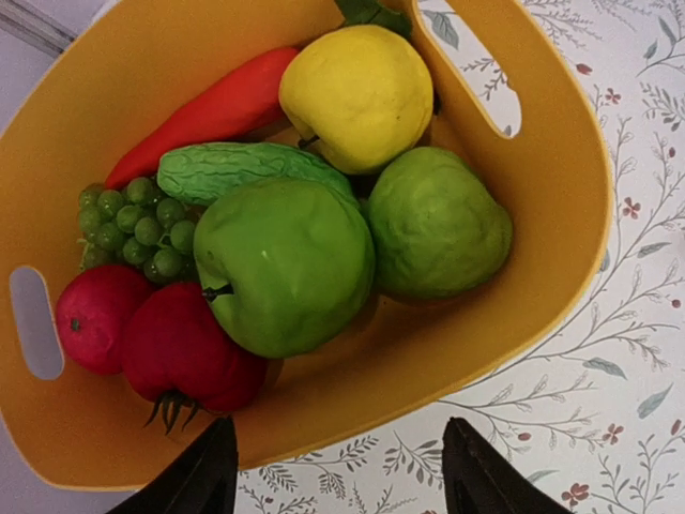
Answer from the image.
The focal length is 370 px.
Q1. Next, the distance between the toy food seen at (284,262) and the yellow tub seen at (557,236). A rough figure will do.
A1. 9 cm

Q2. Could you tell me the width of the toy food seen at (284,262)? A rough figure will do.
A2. 7 cm

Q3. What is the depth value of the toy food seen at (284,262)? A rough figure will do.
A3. 12 cm

